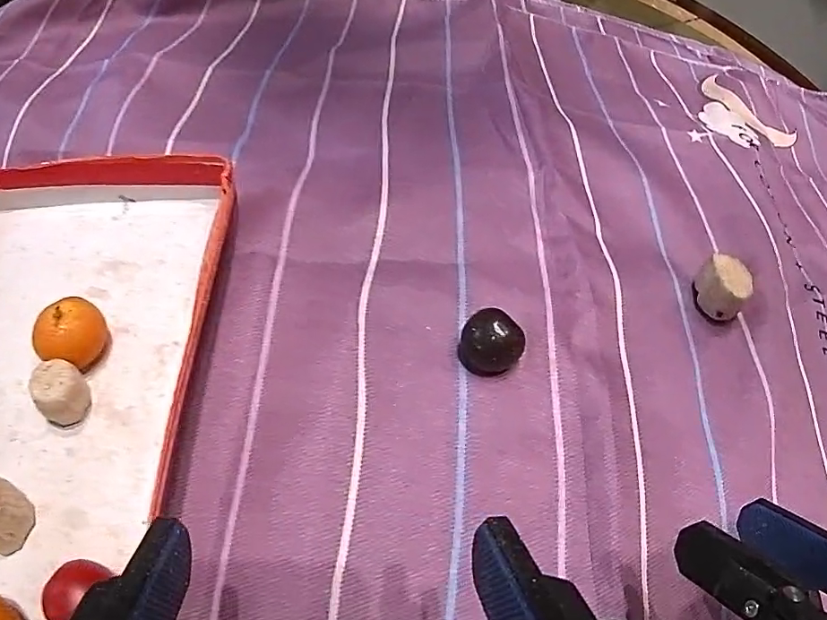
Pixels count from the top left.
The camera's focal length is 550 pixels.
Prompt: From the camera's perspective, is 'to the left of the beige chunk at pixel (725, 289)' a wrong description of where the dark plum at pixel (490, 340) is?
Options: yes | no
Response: no

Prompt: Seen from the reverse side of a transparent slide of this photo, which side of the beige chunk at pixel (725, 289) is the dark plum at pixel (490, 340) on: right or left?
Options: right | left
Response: right

